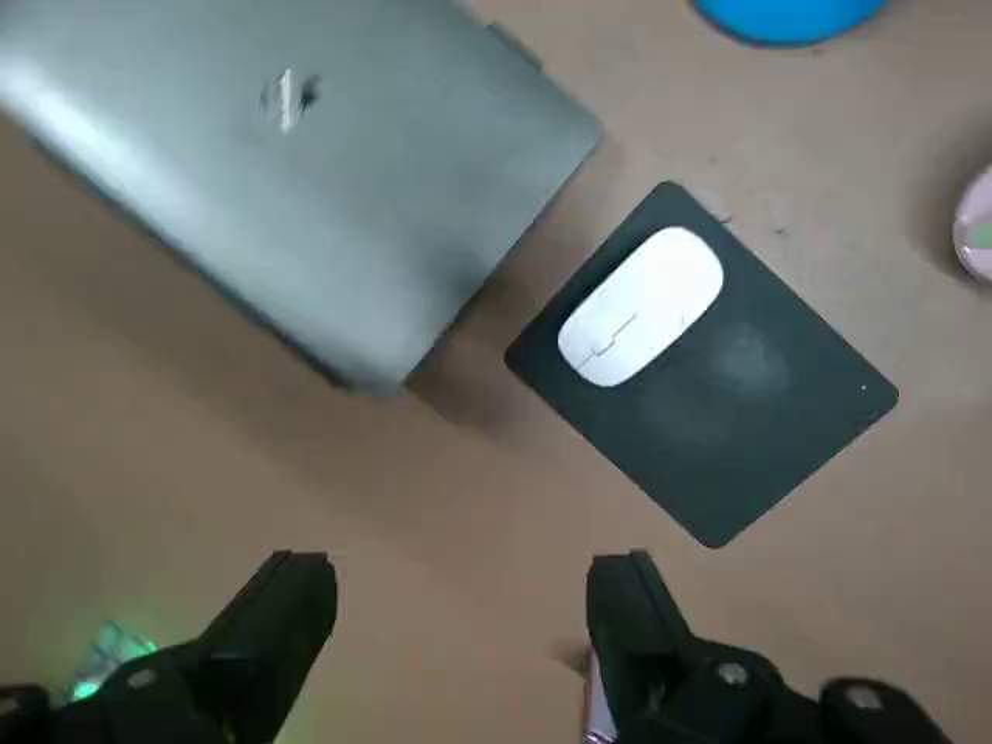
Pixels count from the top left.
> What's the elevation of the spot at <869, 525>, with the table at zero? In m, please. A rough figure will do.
It's 0.00 meters up.
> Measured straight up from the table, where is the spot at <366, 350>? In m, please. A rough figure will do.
It's 0.09 meters up.
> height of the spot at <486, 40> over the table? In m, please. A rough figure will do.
It's 0.02 meters up.
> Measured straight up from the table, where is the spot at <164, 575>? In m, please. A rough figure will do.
It's 0.00 meters up.
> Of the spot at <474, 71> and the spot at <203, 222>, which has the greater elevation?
It's the spot at <203, 222>.
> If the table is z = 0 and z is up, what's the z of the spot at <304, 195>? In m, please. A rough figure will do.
It's 0.07 meters up.
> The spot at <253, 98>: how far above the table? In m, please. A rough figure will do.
It's 0.06 meters up.
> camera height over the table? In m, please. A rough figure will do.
The camera is at 0.40 meters.
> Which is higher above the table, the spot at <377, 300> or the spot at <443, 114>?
It's the spot at <377, 300>.
